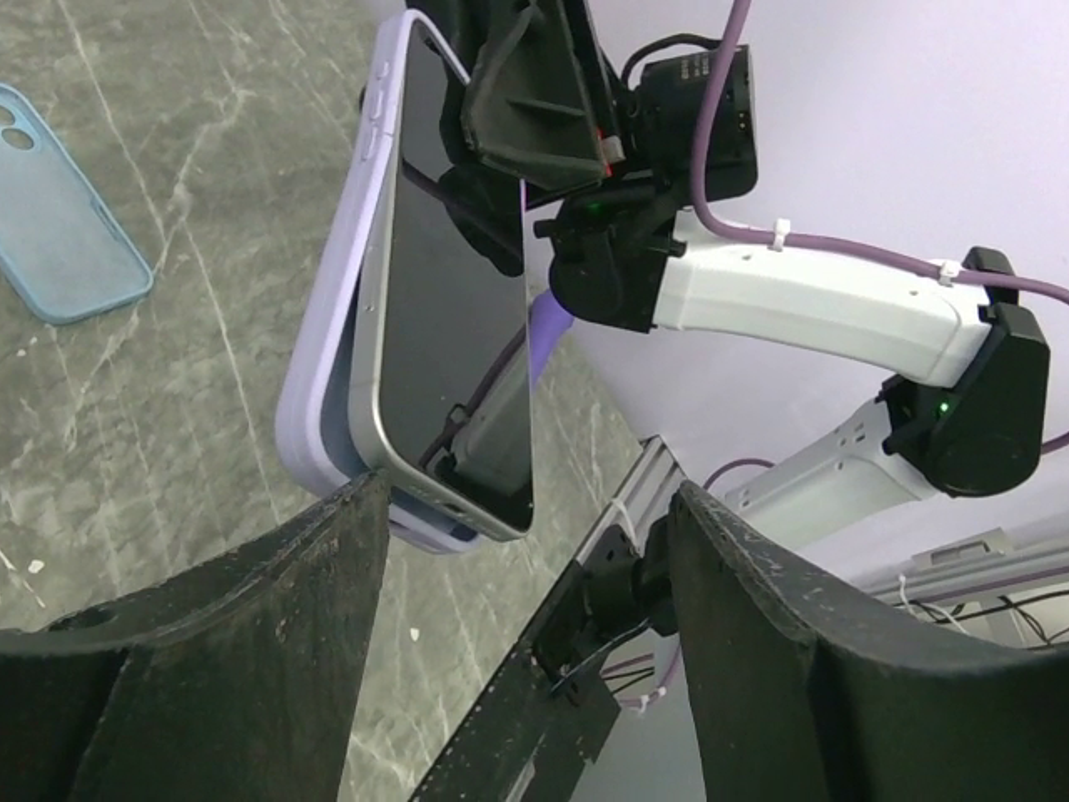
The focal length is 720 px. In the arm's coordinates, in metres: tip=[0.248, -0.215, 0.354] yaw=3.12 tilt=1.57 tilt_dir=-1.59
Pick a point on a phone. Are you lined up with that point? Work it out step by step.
Phone: pixel (438, 393)
Spot straight below the gripper: (14, 753)
Offset right in the image ≈ -0.013 m (as if seen from straight overhead; perspective puts the point's pixel right of the landing spot)
Offset up in the image ≈ 0.029 m
Image right, in the arm's axes = (cos(yaw), sin(yaw)) = (cos(3.12), sin(3.12)) = (-1.000, 0.022)
Image up, in the arm's axes = (-sin(yaw), cos(yaw)) = (-0.022, -1.000)
Move = offset right × image right + offset up × image up = -0.013 × (-1.000, 0.022) + 0.029 × (-0.022, -1.000) = (0.012, -0.029) m
Target = tip + move = (0.248, -0.215) + (0.012, -0.029) = (0.260, -0.244) m
Length of the move = √(0.012² + (-0.029)²) = 0.031 m
Lined up (within 0.02 m)? 0.031 ≥ 0.02, so no
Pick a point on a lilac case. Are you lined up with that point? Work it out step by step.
Lilac case: pixel (321, 458)
Spot straight below the gripper: (14, 753)
Offset right in the image ≈ -0.034 m (as if seen from straight overhead; perspective puts the point's pixel right of the landing spot)
Offset up in the image ≈ 0.002 m
Image right, in the arm's axes = (cos(yaw), sin(yaw)) = (cos(3.12), sin(3.12)) = (-1.000, 0.022)
Image up, in the arm's axes = (-sin(yaw), cos(yaw)) = (-0.022, -1.000)
Move = offset right × image right + offset up × image up = -0.034 × (-1.000, 0.022) + 0.002 × (-0.022, -1.000) = (0.034, -0.003) m
Target = tip + move = (0.248, -0.215) + (0.034, -0.003) = (0.282, -0.218) m
Length of the move = √(0.034² + (-0.003)²) = 0.034 m
Lined up (within 0.02 m)? 0.034 ≥ 0.02, so no
